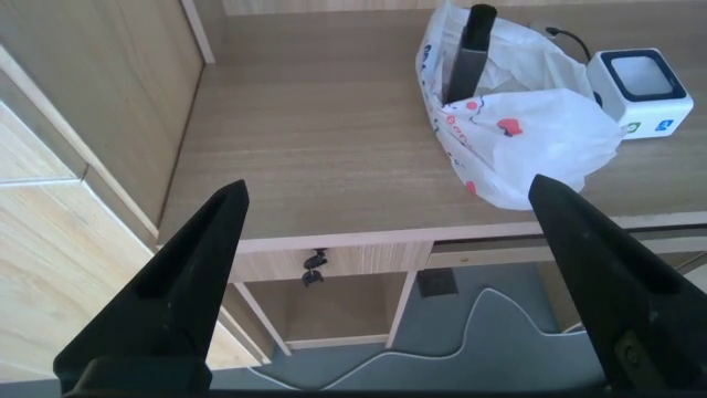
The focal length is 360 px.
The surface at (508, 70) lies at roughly 552 mm from the camera.
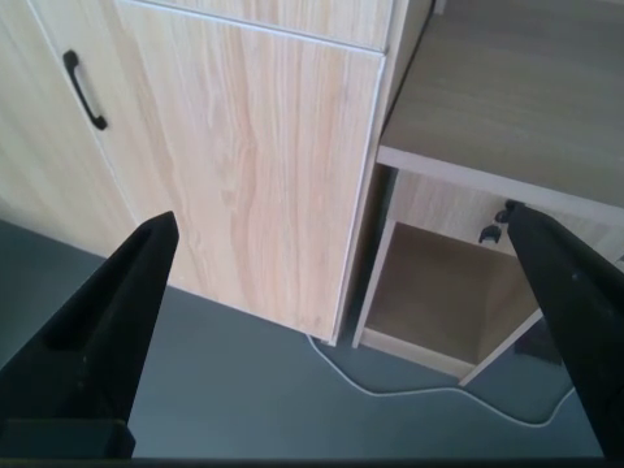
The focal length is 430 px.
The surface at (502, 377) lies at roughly 1072 mm from the camera.
